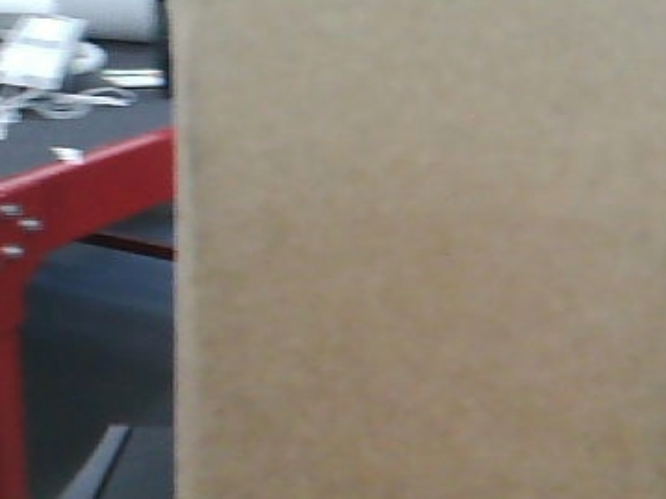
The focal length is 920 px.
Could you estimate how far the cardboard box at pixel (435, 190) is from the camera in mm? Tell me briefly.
Roughly 89 millimeters from the viewpoint.
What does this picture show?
A plain brown surface that looks like cardboard fills most of the view, with part of a red-framed table holding white items and cables on the left.
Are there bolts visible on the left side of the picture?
Yes, there are.
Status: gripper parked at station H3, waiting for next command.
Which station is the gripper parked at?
The gripper is parked at station H3.
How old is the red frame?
The photo can't tell me how old it is.
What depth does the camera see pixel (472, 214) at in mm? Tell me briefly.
89 millimeters, roughly.
